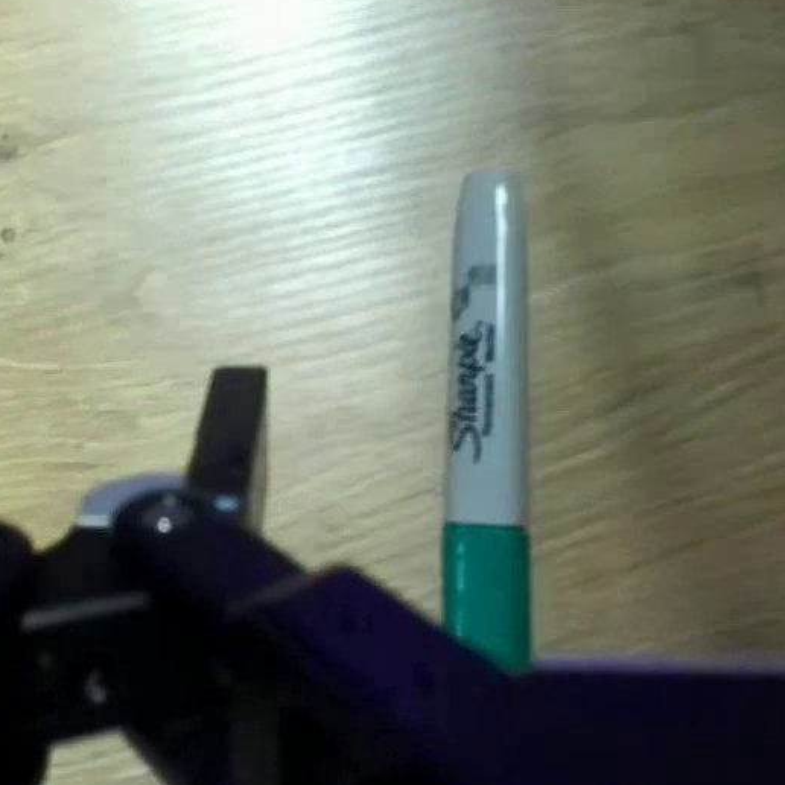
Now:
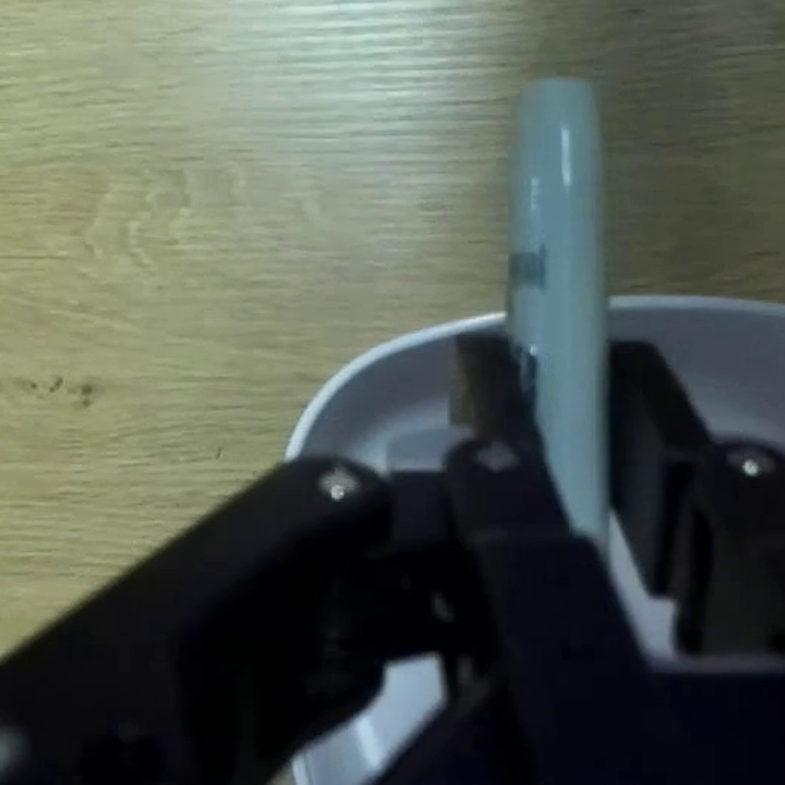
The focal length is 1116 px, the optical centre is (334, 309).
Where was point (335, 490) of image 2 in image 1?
on the gripper
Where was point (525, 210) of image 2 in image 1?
moved
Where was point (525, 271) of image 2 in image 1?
moved
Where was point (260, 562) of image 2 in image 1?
on the gripper
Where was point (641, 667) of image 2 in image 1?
on the gripper
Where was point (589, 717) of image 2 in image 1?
on the gripper
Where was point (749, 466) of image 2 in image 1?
on the gripper
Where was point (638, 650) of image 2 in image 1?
on the gripper
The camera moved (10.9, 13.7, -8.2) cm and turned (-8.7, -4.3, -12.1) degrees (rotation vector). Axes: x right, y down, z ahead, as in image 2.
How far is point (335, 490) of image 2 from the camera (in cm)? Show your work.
Match in image 1: it moves with the camera, so can't triangulate
Depth ≈ 11.8 cm
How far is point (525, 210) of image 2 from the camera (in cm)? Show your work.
Match in image 1: it moved, so can't triangulate
Depth ≈ 17.6 cm
